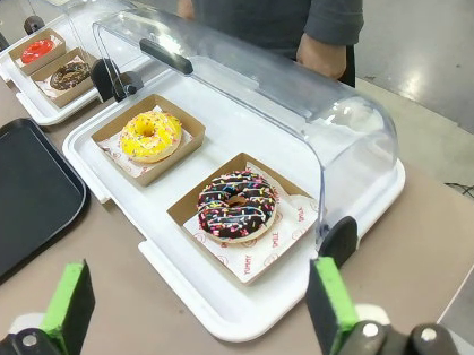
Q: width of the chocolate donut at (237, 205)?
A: That'd be about 3 inches.
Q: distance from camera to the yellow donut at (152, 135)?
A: Approximately 24 inches.
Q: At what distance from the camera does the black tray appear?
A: Estimated at 25 inches.
